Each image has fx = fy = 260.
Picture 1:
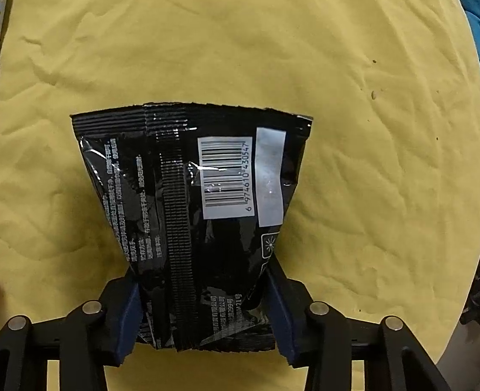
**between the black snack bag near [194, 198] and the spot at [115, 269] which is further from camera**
The spot at [115, 269].

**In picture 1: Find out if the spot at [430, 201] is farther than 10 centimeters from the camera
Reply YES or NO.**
YES.

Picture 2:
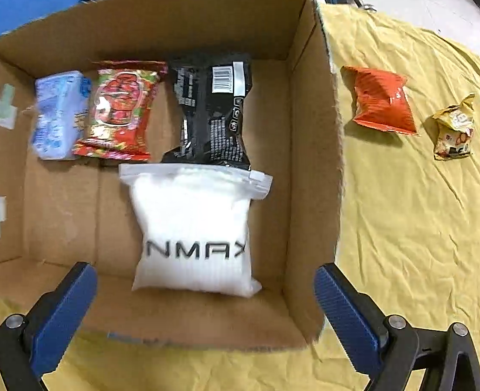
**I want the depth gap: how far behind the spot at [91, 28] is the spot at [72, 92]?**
3.3 centimeters.

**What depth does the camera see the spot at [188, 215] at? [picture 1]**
8.5 centimeters.

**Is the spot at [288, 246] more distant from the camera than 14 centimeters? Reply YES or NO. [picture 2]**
YES.

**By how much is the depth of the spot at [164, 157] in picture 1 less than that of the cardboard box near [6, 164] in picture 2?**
12.6 centimeters.

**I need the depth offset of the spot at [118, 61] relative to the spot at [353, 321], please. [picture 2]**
13.7 centimeters.

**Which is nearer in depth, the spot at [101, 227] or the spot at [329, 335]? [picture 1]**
The spot at [329, 335].

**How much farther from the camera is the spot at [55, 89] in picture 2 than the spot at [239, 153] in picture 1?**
11.4 centimeters.

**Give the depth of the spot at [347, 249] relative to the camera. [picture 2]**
24.3 centimeters.

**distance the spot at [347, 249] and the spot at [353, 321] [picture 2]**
18.1 centimeters.

